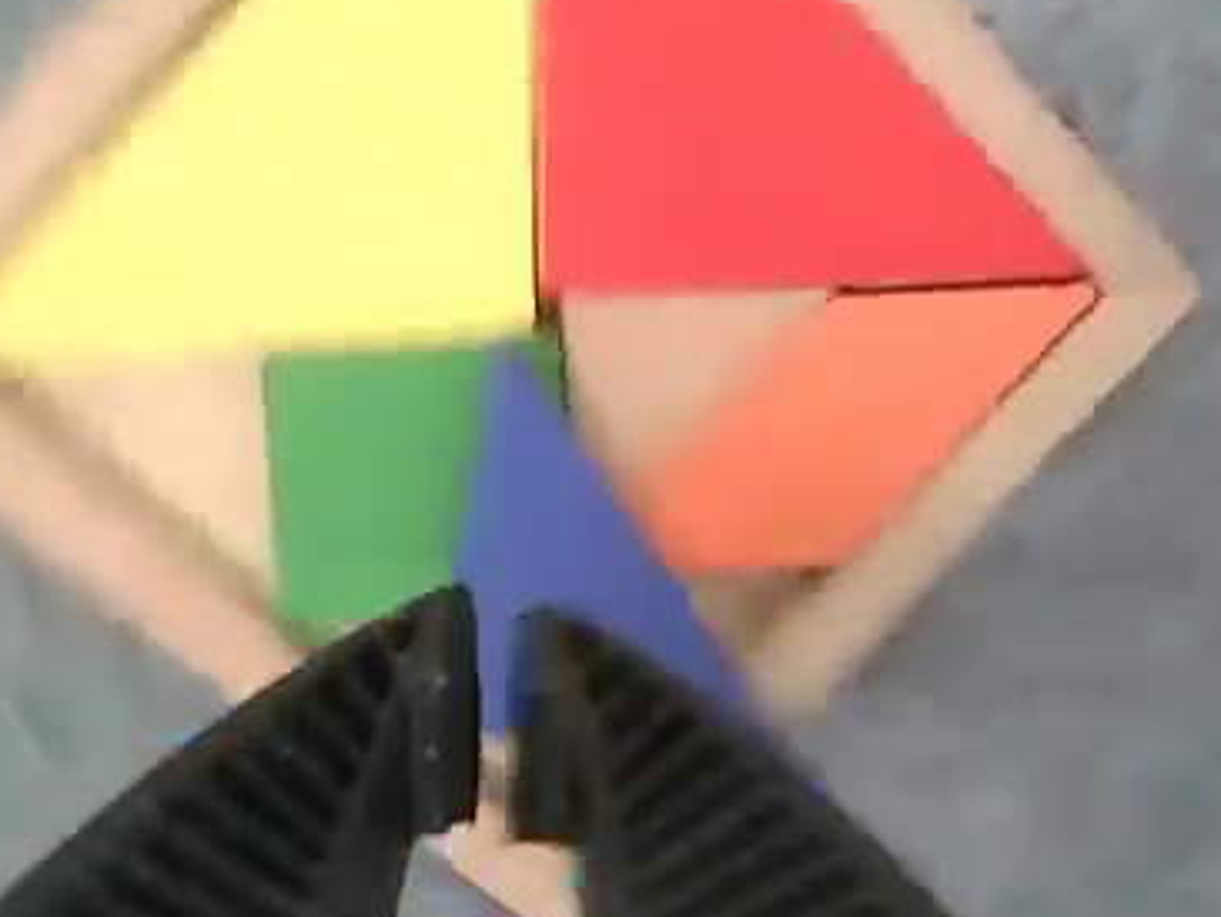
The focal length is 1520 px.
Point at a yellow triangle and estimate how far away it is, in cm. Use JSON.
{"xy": [316, 189], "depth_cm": 17.7}
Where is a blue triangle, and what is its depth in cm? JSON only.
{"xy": [546, 537], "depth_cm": 17.7}
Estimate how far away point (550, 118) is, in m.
0.178
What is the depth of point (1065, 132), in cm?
18.8
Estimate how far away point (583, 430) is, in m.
0.187
